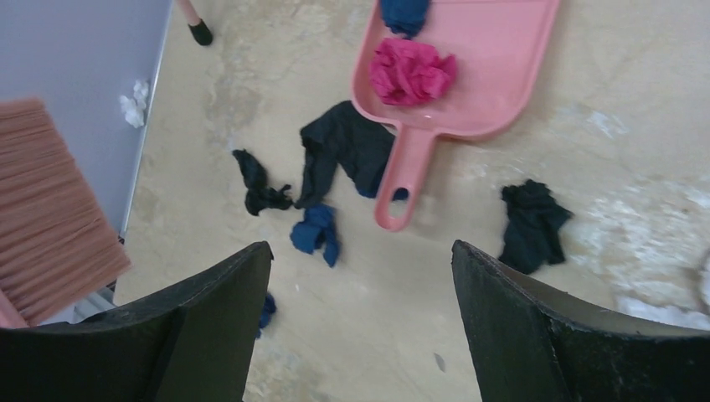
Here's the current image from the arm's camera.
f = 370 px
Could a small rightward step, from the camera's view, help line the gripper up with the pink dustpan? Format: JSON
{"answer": "yes"}

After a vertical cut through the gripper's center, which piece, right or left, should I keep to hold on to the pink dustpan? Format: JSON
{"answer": "right"}

